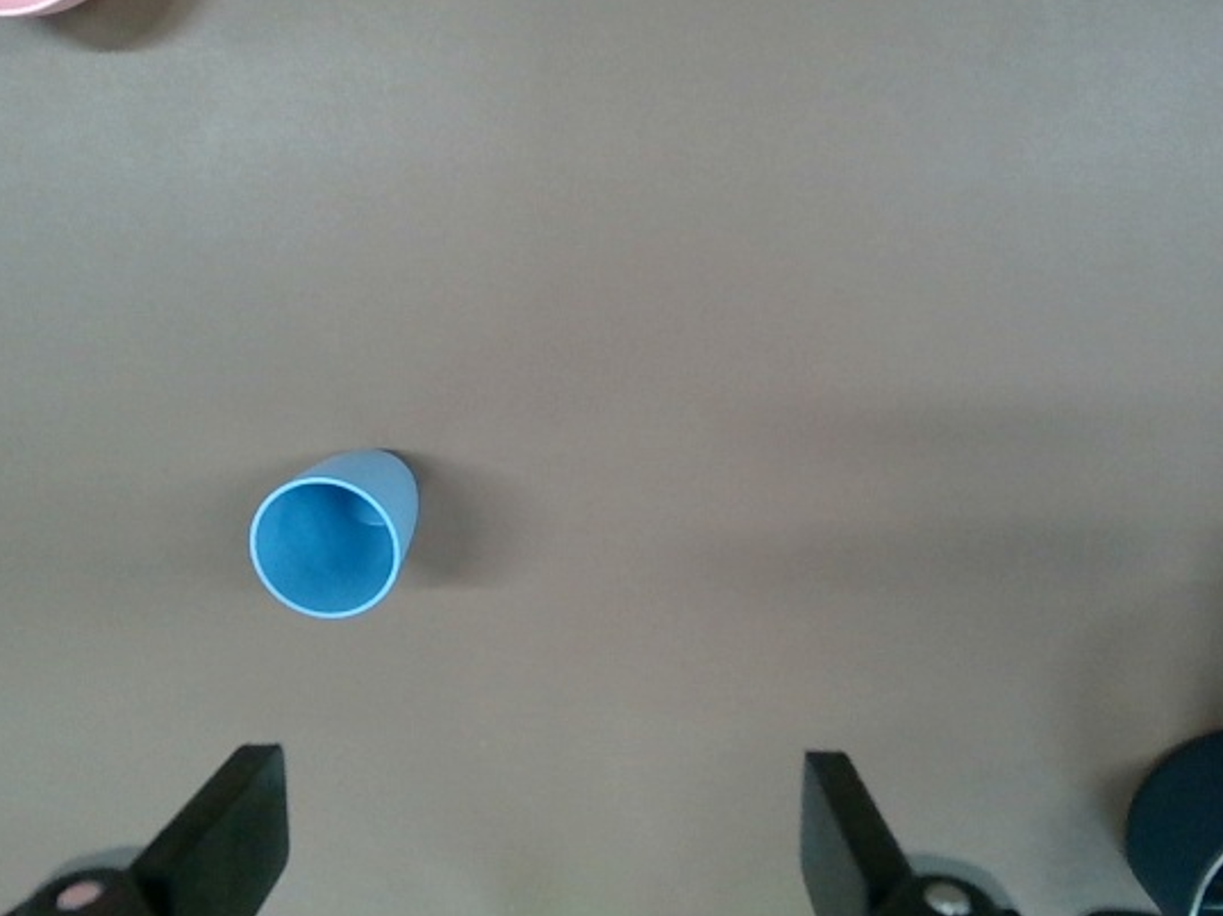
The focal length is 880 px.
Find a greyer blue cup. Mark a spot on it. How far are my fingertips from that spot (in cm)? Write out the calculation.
Where the fingertips would meet: at (552, 771), depth: about 16.4 cm
Greyer blue cup: at (335, 533), depth: about 53.9 cm
Forward = object depth - fingertip depth = 53.9 - 16.4 = 37.5 cm
Right of the fingertips: about -15.8 cm
Down from the fingertips: about -1.0 cm
Total distance = sqrt(forward^2 + right^2 + down^2) = sqrt(37.5^2 + (-15.8)^2 + (-1.0)^2) = 40.7 cm
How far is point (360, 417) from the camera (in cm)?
54.8
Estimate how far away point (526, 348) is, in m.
0.537
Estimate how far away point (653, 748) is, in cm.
61.0
